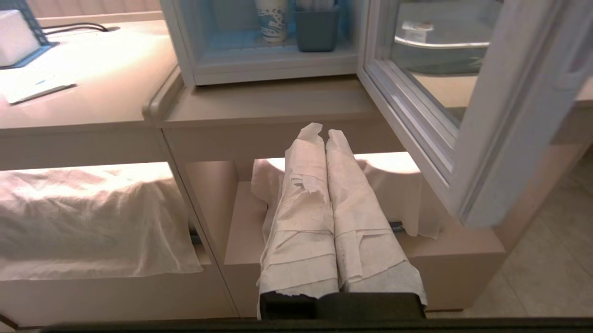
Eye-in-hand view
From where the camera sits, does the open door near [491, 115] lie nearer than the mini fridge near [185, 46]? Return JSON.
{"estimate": true}
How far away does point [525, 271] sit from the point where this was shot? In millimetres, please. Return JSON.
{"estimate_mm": 1215}
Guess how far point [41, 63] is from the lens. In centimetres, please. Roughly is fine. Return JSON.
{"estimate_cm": 78}
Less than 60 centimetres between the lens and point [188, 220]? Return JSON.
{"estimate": false}
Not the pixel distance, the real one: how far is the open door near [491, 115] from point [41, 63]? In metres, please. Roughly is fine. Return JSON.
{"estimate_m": 1.01}
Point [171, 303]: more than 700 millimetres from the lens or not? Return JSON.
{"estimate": true}
